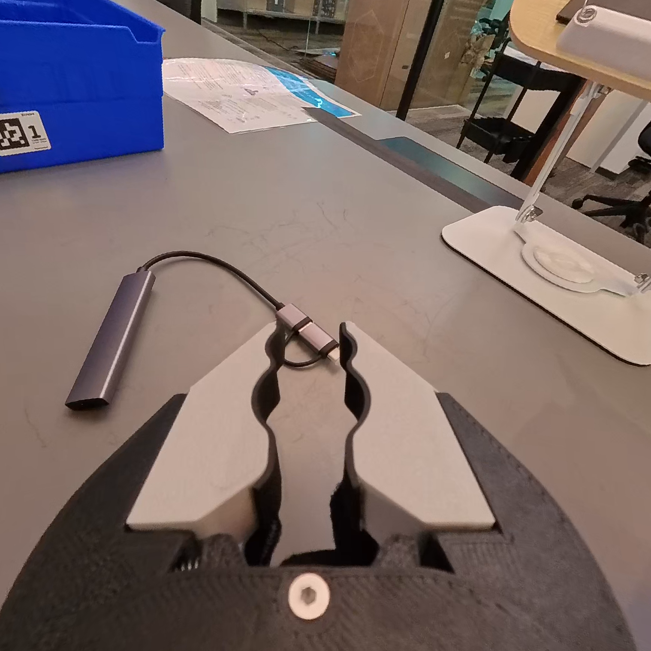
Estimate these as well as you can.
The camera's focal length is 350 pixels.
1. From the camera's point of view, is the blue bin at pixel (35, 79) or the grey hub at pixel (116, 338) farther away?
the blue bin
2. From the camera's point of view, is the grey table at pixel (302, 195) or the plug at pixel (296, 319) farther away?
the grey table
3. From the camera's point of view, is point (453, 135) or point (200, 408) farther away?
point (453, 135)
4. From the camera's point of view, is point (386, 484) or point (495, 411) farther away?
point (495, 411)
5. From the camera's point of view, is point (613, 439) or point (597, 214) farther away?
point (597, 214)
